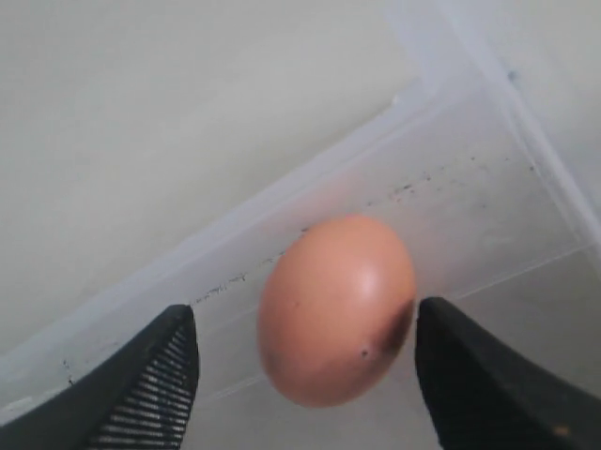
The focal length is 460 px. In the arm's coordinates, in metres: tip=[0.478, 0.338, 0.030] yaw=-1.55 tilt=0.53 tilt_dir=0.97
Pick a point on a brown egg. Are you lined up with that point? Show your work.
Brown egg: pixel (336, 307)
Where the gripper would land: (305, 337)
Offset right in the image ≈ 0.010 m
Offset up in the image ≈ 0.011 m
Image right, in the arm's axes = (cos(yaw), sin(yaw)) = (cos(-1.55), sin(-1.55)) = (0.021, -1.000)
Image up, in the arm's axes = (-sin(yaw), cos(yaw)) = (1.000, 0.021)
Move = offset right × image right + offset up × image up = 0.010 × (0.021, -1.000) + 0.011 × (1.000, 0.021) = (0.011, -0.010) m
New position = tip + move = (0.478, 0.338) + (0.011, -0.010) = (0.489, 0.328) m
Distance to move = √(0.011² + (-0.010)²) = 0.015 m
Lined up (within 0.02 m)? 0.015 < 0.02, so yes
